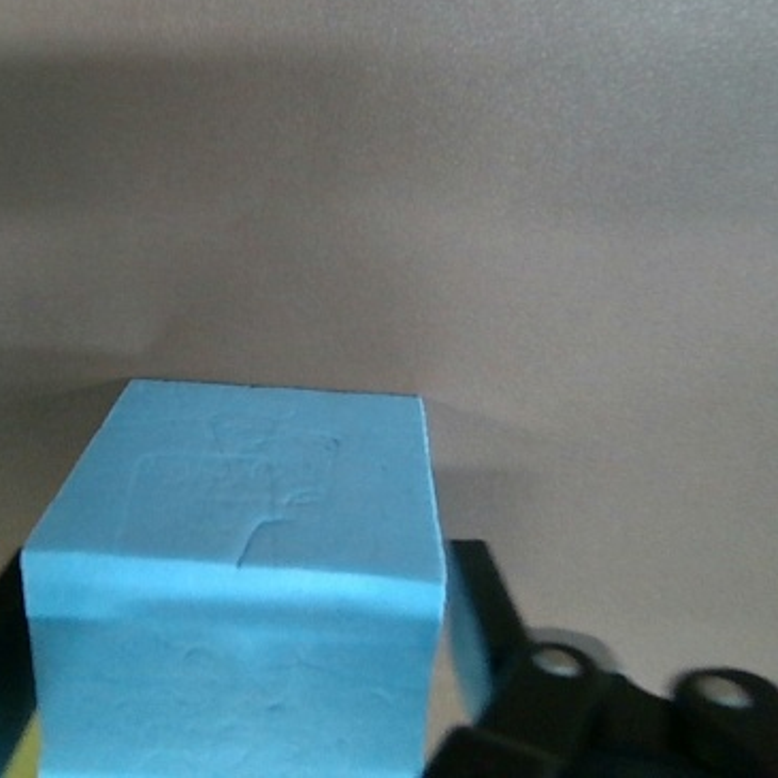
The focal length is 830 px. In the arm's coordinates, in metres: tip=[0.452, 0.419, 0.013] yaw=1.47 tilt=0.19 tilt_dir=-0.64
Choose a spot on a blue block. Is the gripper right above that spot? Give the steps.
Blue block: pixel (241, 597)
Where the gripper would land: (253, 570)
Error right in the image ≈ 0.005 m
Error up in the image ≈ 0.026 m (measured in the arm's xy plane; from this camera angle, the point appears below the landing spot)
Image right, in the arm's axes = (cos(yaw), sin(yaw)) = (cos(1.47), sin(1.47)) = (0.101, 0.995)
Image up, in the arm's axes = (-sin(yaw), cos(yaw)) = (-0.995, 0.101)
Move = error right * image right + error up * image up = 0.005 * (0.101, 0.995) + 0.026 * (-0.995, 0.101) = (-0.025, 0.008) m
Goal = tip + move = (0.452, 0.419) + (-0.025, 0.008) = (0.427, 0.427) m
Distance to move = sqrt((-0.025)^2 + 0.008^2) = 0.026 m
Lined up (within 0.02 m)? 0.026 >= 0.02, so no
